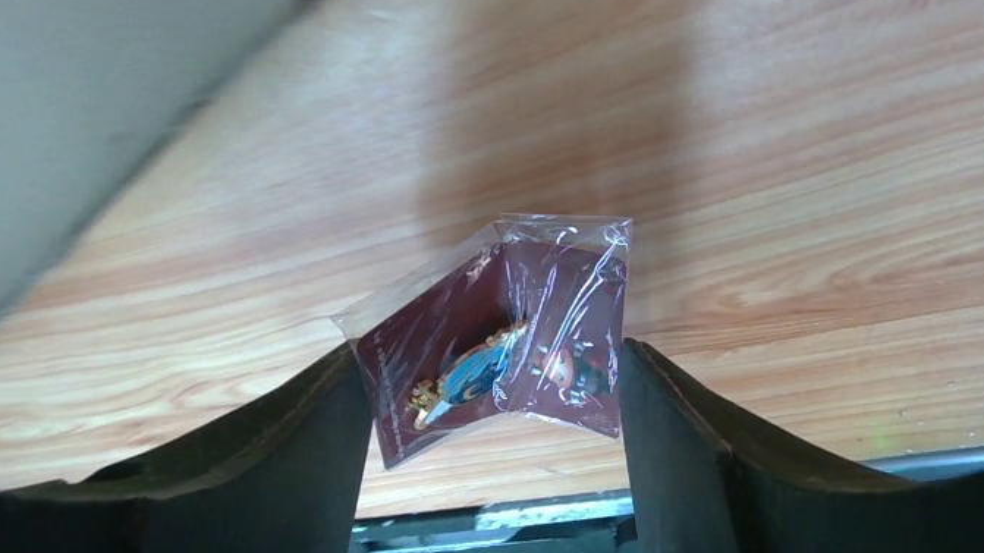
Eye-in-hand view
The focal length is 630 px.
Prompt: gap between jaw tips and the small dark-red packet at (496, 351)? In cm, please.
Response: 0.8 centimetres.

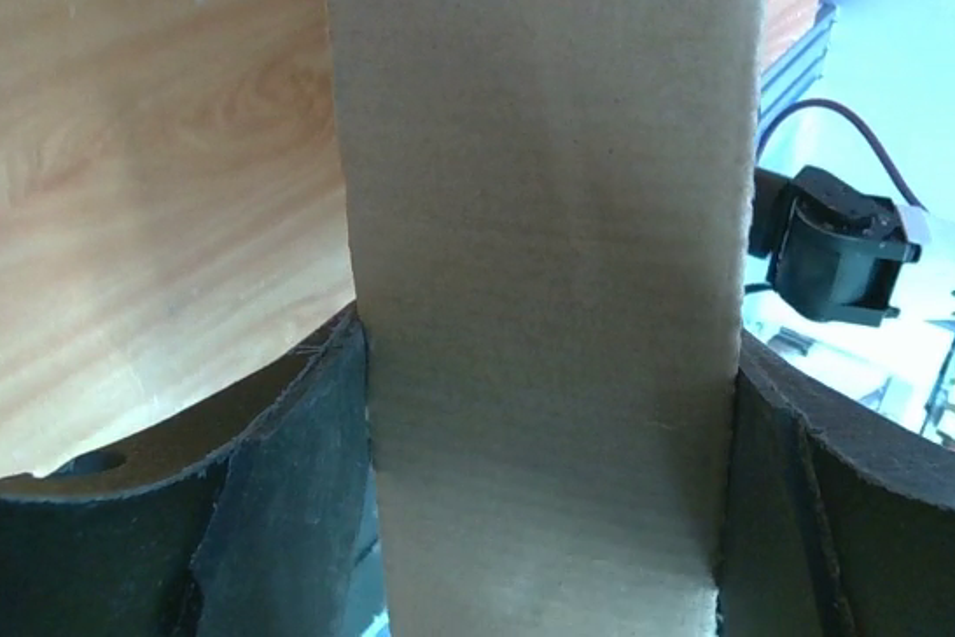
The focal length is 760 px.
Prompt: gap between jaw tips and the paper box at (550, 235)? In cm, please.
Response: 4.5 centimetres.

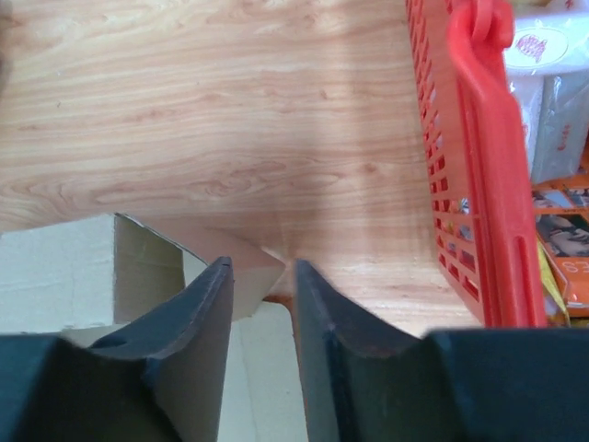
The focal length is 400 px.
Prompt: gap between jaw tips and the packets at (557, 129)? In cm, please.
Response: 21.1 centimetres.

